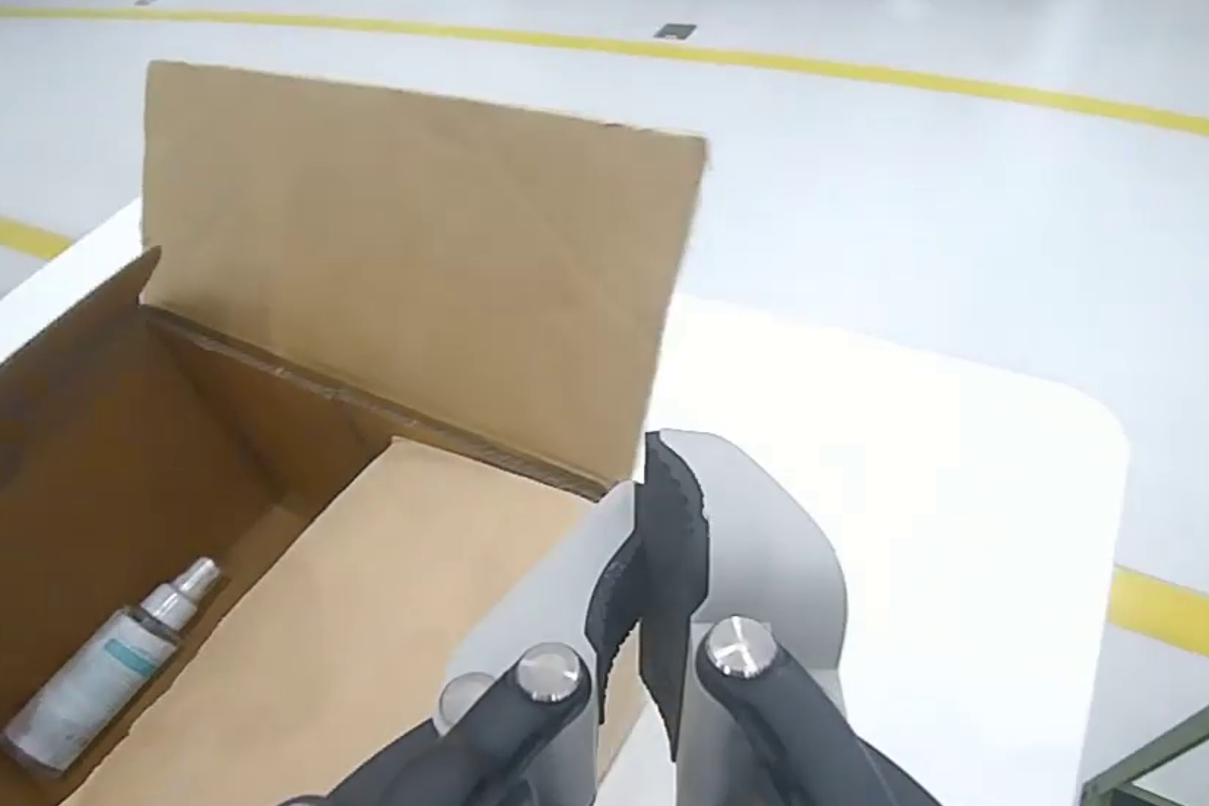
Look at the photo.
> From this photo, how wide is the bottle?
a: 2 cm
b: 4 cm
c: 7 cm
b
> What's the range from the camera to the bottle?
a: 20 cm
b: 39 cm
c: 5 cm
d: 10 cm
b
